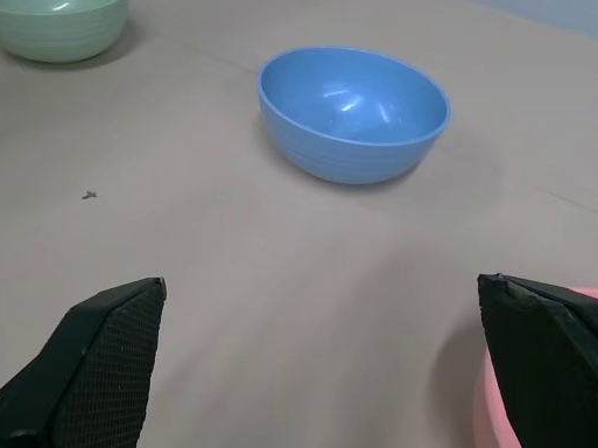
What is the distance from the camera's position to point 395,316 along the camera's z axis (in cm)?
25.0

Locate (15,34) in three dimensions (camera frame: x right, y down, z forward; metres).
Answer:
(-0.212, -0.142, 0.338)

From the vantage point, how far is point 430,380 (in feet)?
0.742

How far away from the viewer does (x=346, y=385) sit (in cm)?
21.8

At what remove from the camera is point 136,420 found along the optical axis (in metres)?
0.082

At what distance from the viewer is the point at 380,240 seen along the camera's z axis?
0.943ft

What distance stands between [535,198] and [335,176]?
0.503 ft

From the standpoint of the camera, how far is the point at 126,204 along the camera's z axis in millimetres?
277

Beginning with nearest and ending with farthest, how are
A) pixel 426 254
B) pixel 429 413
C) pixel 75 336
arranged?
pixel 75 336 → pixel 429 413 → pixel 426 254

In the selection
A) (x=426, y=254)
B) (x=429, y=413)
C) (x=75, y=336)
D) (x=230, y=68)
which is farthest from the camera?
(x=230, y=68)

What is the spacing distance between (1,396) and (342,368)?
182 mm

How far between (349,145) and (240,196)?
3.00 inches

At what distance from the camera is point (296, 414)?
0.669 feet

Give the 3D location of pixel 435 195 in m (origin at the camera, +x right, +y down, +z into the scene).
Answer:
(0.094, -0.020, 0.324)

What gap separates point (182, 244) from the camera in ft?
0.858

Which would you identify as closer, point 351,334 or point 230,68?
point 351,334

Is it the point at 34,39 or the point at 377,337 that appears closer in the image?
the point at 377,337

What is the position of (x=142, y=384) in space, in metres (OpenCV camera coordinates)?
(-0.030, 0.031, 0.086)

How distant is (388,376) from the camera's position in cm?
22.5

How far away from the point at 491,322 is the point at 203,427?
0.468ft

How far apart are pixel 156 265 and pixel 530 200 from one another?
0.263 metres

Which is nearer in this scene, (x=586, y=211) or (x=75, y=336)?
(x=75, y=336)

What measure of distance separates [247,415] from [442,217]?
184mm
